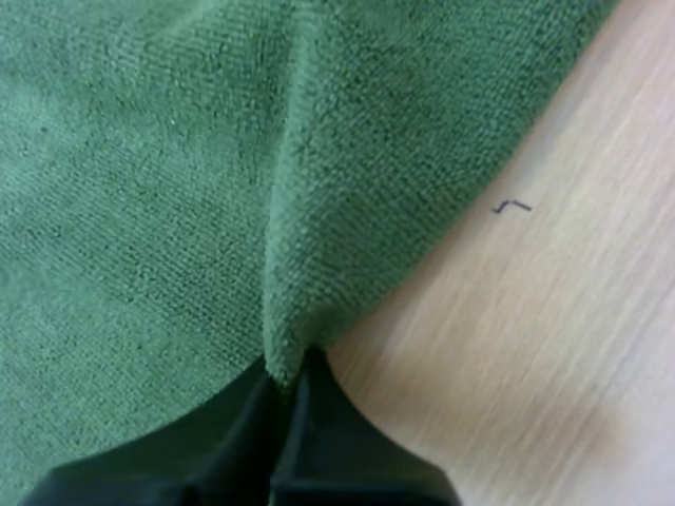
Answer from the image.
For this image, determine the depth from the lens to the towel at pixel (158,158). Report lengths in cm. Around 12.8 centimetres
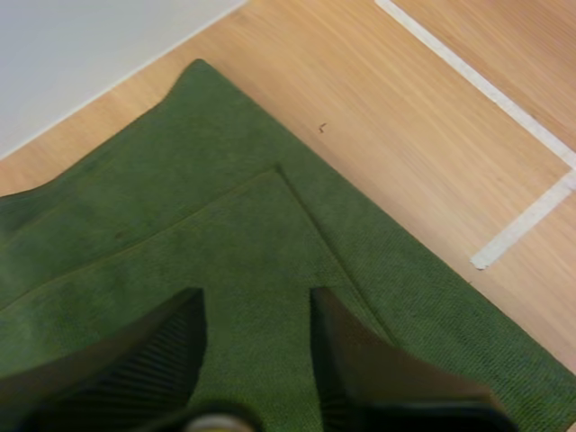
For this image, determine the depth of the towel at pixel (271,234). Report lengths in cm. Around 25.6 centimetres
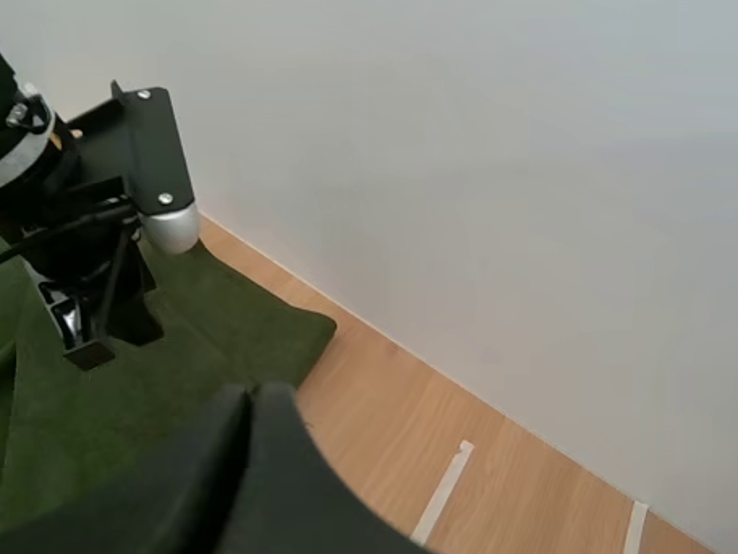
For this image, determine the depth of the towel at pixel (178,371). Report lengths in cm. Around 55.5 centimetres
